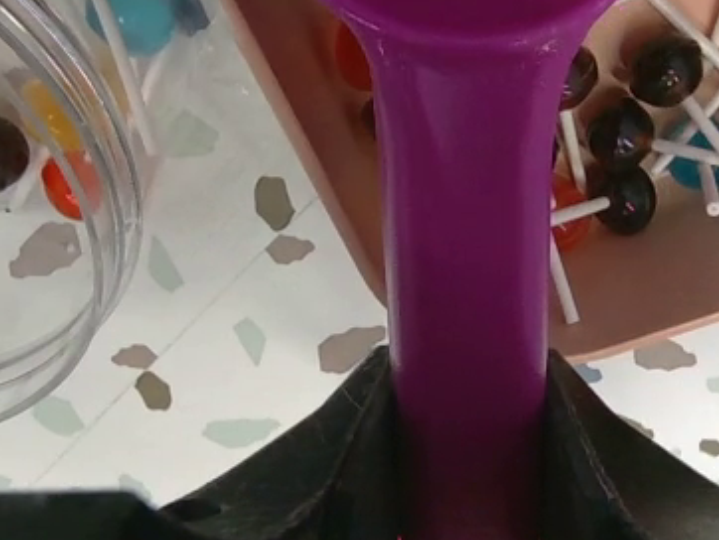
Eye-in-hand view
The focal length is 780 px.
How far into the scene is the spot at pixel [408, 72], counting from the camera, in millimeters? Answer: From the viewpoint of this photo, the spot at pixel [408, 72] is 92 mm away.
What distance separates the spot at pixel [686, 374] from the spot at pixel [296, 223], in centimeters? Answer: Taking depth into account, the spot at pixel [686, 374] and the spot at pixel [296, 223] are 11.6 cm apart.
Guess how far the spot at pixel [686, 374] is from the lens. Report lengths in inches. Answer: In this image, the depth of the spot at pixel [686, 374] is roughly 8.2 in.
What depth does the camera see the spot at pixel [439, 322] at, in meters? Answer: From where the picture was taken, the spot at pixel [439, 322] is about 0.106 m away.
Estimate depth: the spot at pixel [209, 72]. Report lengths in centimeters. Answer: From the viewpoint of this photo, the spot at pixel [209, 72] is 15.9 cm away.
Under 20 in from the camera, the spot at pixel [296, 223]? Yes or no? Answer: yes
